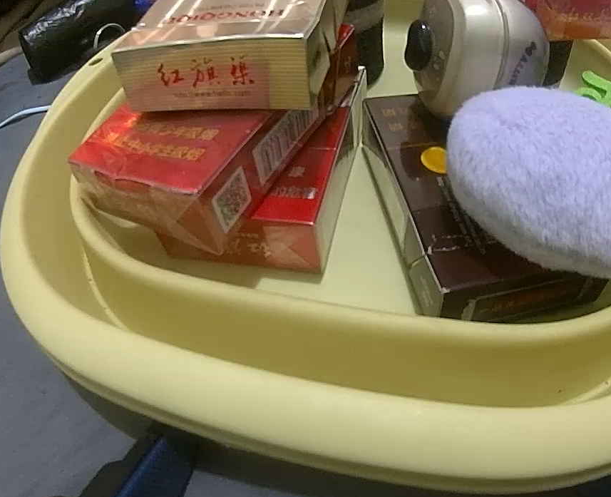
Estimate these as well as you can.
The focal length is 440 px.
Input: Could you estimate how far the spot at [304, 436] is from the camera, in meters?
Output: That's 0.060 meters.
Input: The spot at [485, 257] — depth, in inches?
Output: I'd estimate 3.6 inches.
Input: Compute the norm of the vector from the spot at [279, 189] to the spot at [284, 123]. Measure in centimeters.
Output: The distance is about 1.6 centimeters.
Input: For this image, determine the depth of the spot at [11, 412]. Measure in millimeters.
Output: Its depth is about 107 millimeters.
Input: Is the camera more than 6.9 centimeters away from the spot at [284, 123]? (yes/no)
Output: Yes.
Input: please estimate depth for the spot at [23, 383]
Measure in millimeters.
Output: The spot at [23, 383] sits about 113 millimeters away.
